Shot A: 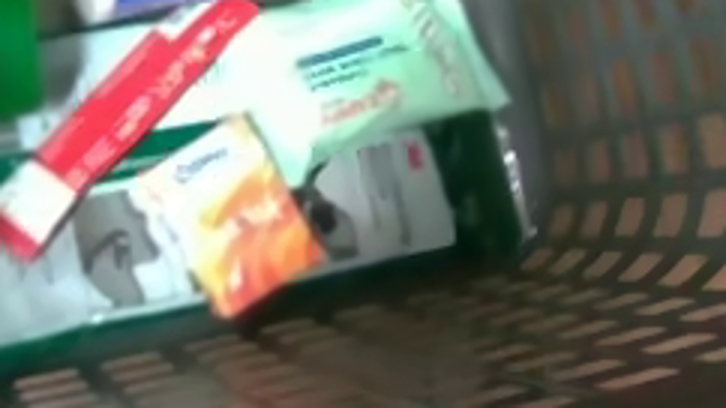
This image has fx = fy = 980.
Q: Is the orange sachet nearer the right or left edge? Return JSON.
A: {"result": "left"}
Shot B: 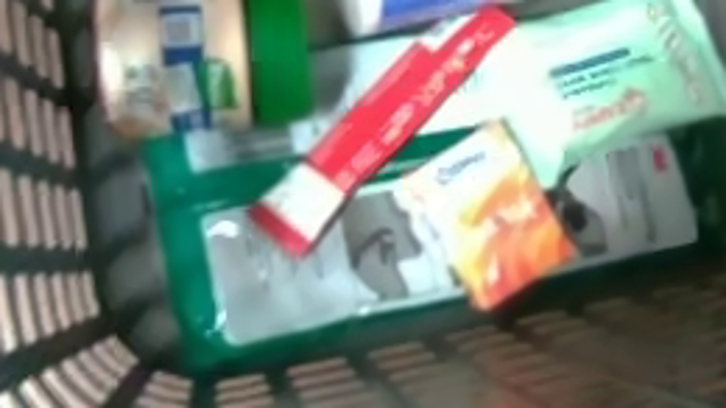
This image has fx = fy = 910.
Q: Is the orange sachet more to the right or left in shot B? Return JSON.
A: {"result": "right"}
